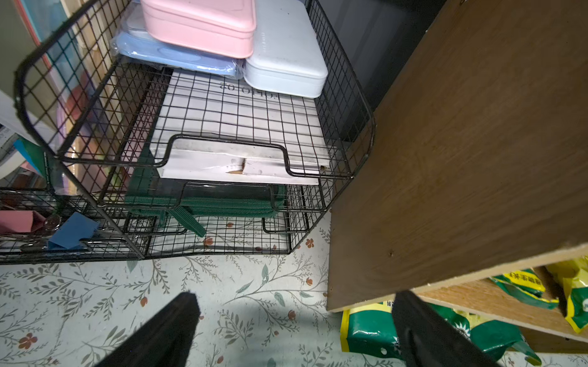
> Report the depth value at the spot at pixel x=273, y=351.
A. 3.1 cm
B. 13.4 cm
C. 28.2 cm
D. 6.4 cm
C
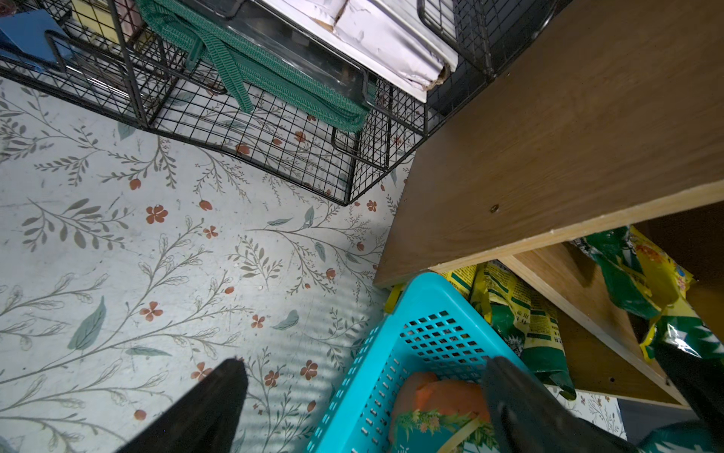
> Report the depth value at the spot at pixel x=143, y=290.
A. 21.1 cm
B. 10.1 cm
A
